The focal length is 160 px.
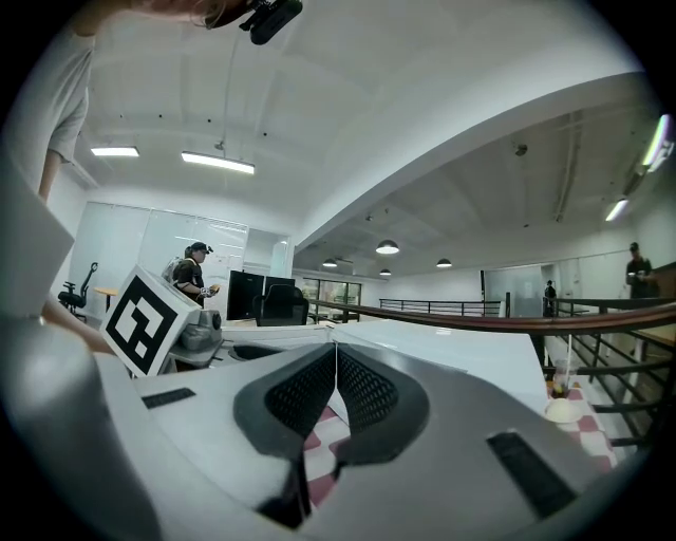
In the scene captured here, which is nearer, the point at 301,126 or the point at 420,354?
the point at 420,354

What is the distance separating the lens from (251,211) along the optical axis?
315.7 centimetres

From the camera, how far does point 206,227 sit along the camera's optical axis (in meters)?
2.658

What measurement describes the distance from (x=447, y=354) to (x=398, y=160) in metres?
1.547

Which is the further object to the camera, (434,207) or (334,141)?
(434,207)

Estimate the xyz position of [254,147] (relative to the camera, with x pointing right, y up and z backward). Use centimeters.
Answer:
(-169.2, 238.1, -242.6)

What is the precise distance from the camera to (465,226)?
13.886 ft

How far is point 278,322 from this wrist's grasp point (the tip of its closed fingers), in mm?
1403

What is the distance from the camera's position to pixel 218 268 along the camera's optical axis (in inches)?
107.42

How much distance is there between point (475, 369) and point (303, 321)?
60.79 inches

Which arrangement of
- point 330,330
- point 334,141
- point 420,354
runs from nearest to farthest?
point 420,354 → point 330,330 → point 334,141

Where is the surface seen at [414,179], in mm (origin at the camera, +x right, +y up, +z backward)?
(673, 823, -1261)

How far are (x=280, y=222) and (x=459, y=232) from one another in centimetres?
560.3

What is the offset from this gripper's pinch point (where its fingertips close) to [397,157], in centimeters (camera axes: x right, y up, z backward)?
(52.7, 107.0, -112.7)

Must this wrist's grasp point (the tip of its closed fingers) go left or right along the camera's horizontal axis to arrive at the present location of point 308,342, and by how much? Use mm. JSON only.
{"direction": "left", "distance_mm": 73}

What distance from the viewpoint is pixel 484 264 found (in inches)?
167.86

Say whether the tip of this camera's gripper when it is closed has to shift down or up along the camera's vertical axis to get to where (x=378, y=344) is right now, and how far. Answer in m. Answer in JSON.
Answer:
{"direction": "down", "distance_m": 0.087}

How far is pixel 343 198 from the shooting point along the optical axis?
200.0cm

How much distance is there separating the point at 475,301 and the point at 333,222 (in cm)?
562.1

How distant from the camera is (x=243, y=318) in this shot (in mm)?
1404

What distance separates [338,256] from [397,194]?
350.1 cm

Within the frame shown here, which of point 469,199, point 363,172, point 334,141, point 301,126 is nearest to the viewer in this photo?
point 363,172

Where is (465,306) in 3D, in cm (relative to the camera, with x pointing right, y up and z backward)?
(460.9, -139.7, -492.7)

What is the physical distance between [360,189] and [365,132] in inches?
38.18

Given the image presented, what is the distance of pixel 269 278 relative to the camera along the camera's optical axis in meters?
1.701

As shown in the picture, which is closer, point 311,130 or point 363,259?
point 311,130

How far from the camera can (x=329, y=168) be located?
266.3 centimetres
